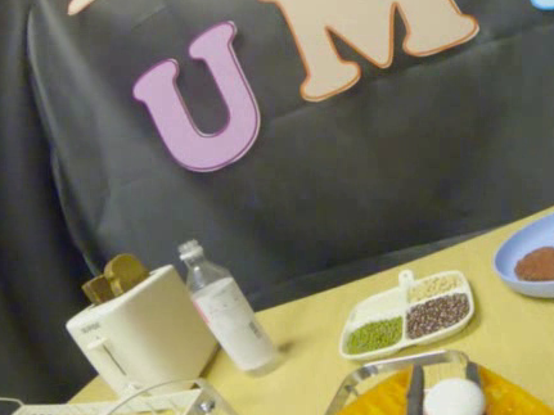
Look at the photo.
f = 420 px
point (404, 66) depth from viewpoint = 71.0 cm
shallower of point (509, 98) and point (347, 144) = point (509, 98)
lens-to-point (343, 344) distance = 43.7 cm
